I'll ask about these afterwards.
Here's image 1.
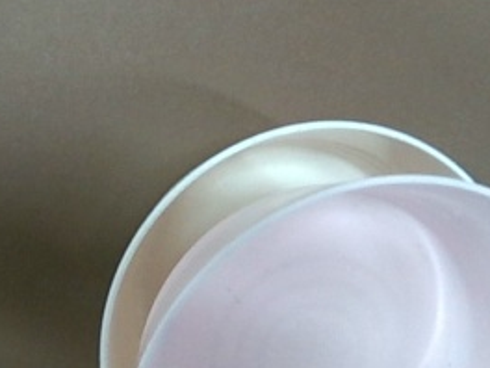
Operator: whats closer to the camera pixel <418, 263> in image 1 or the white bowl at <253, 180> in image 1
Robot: Pixel <418, 263> in image 1.
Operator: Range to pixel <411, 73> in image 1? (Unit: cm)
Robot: About 23.8 centimeters.
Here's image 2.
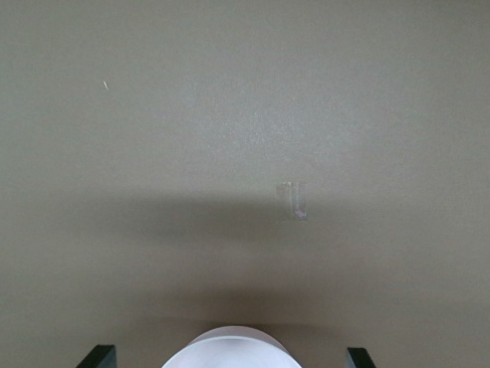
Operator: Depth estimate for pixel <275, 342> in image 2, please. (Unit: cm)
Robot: About 27.9 centimeters.
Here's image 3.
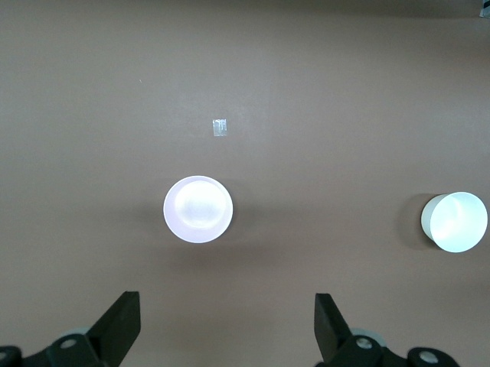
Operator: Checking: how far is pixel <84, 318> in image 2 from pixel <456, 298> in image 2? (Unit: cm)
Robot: About 29.1 centimeters.
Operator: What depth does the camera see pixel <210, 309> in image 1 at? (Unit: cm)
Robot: About 19.0 centimeters.
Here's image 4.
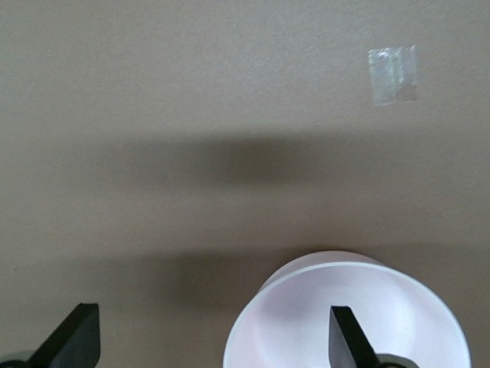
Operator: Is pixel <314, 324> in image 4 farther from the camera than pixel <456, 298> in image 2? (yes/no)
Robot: No.
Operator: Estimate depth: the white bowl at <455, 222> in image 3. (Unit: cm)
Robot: About 60.8 centimeters.
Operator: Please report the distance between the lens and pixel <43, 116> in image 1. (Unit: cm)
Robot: About 20.9 centimeters.
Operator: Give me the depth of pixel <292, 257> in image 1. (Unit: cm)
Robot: About 19.2 centimeters.
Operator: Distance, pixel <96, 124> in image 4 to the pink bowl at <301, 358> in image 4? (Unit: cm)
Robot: About 18.5 centimeters.
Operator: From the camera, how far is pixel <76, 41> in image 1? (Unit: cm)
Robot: About 20.8 centimeters.
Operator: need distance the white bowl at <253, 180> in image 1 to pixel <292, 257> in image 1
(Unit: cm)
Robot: About 4.0 centimeters.
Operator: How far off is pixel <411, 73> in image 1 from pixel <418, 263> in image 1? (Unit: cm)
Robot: About 7.1 centimeters.
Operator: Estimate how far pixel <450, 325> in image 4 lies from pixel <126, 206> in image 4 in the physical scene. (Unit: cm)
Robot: About 18.2 centimeters.
